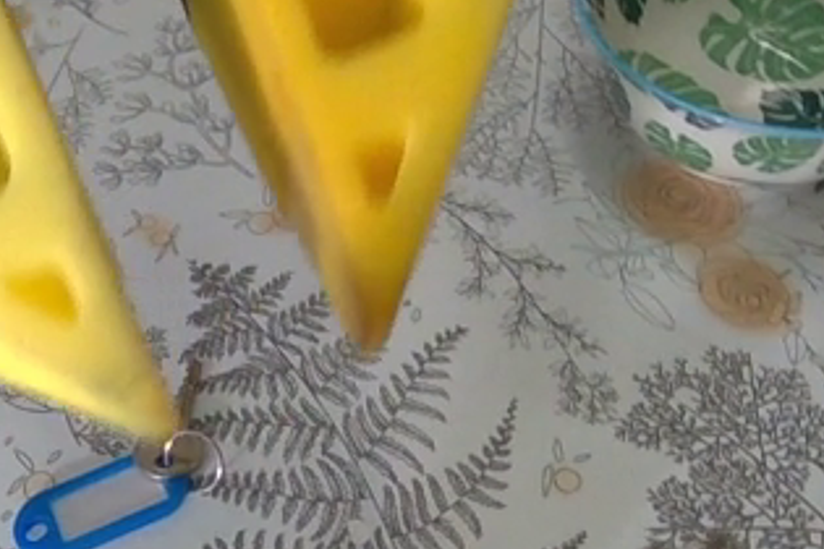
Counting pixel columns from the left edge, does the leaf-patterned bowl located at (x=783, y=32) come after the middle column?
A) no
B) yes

B)

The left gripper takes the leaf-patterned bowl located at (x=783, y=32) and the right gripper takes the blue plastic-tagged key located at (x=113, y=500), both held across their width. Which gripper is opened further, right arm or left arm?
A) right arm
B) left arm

B)

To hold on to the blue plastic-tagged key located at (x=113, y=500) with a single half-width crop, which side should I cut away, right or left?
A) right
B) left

A)

